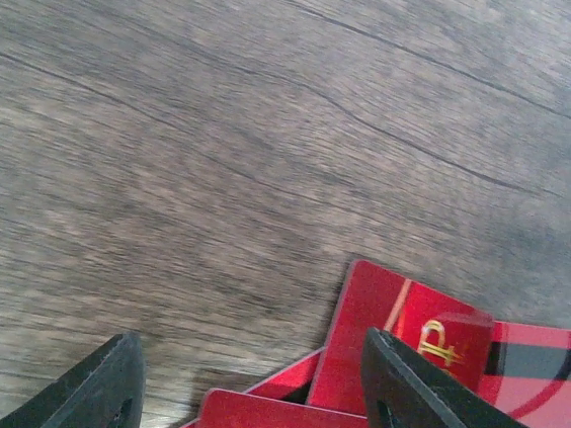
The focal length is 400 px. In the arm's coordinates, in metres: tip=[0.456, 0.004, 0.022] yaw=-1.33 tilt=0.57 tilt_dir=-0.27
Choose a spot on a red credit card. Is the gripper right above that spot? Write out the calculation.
Red credit card: at (237, 421)
Where the gripper would land: (240, 343)
Gap right in the picture: about -0.002 m
Gap up in the picture: about -0.019 m
Picture right, in the arm's axes = (cos(yaw), sin(yaw)) = (cos(-1.33), sin(-1.33)) = (0.238, -0.971)
Picture up, in the arm's axes = (-sin(yaw), cos(yaw)) = (0.971, 0.238)
Move = gap right * picture right + gap up * picture up = -0.002 * (0.238, -0.971) + (-0.019) * (0.971, 0.238) = (-0.019, -0.003) m
New position = tip + move = (0.456, 0.004) + (-0.019, -0.003) = (0.437, 0.001) m
Length of the move = sqrt((-0.019)^2 + (-0.003)^2) = 0.019 m
Lined up (within 0.02 m)? 0.019 < 0.02, so yes
